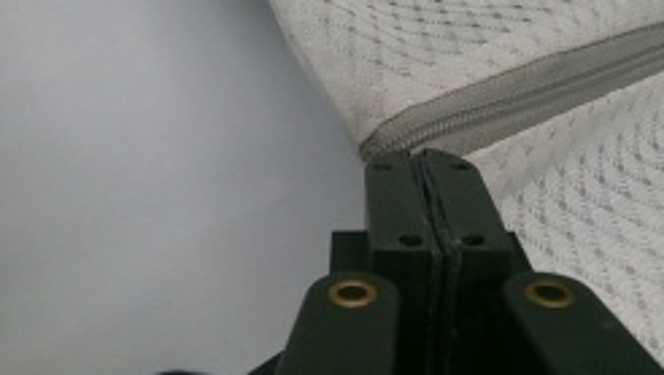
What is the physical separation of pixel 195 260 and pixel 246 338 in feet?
0.084

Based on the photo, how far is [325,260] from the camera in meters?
0.156

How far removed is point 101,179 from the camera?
0.547 feet

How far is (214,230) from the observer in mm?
159

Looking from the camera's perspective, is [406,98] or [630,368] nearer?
[630,368]

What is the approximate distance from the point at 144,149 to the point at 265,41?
0.061 meters

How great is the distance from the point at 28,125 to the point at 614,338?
0.169 meters

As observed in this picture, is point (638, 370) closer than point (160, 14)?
Yes

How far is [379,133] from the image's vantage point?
5.34 inches

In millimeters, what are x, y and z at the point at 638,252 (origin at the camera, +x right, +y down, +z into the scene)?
(82, 17, 154)

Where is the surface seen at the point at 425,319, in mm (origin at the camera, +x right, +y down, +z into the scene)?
(13, 18, 81)

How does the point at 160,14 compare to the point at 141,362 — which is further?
the point at 160,14

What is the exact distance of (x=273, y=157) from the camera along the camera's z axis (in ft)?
0.576

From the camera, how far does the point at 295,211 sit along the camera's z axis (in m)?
0.165

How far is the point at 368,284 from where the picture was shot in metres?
0.075

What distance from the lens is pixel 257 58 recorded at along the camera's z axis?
0.661ft

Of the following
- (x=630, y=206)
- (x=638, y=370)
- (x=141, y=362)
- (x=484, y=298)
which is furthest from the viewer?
(x=630, y=206)

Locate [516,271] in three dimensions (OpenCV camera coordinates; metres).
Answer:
(0.025, 0.011, 0.079)

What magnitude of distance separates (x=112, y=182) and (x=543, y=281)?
12.9cm

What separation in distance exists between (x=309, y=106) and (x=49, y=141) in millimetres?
77

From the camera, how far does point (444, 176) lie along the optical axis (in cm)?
9.7

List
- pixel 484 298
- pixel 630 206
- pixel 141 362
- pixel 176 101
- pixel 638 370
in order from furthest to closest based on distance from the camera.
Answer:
pixel 176 101, pixel 630 206, pixel 141 362, pixel 484 298, pixel 638 370

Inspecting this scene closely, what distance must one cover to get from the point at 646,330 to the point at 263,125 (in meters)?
0.119
